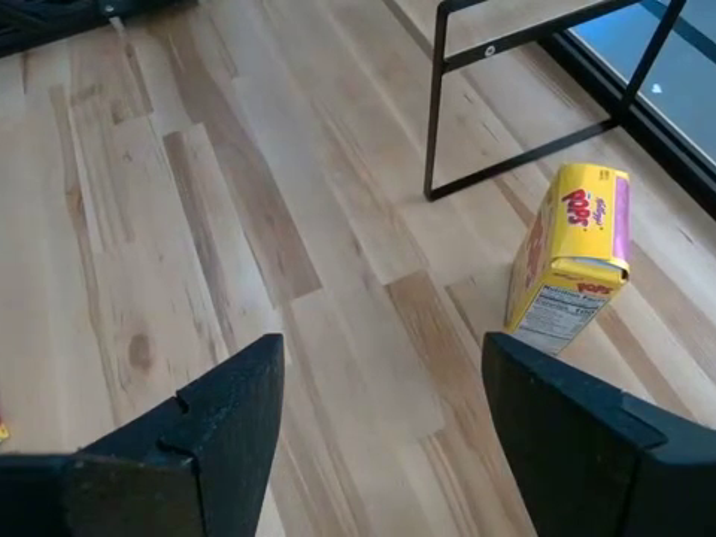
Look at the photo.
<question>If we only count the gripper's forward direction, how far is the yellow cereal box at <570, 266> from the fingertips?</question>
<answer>It's 14.4 centimeters.</answer>
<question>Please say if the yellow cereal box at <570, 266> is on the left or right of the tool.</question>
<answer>Right, I think.</answer>
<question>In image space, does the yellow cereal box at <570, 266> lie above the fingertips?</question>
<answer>Yes.</answer>
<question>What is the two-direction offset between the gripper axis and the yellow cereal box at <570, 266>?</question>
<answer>You'd move 10.9 centimeters to the right and 3.3 centimeters down.</answer>
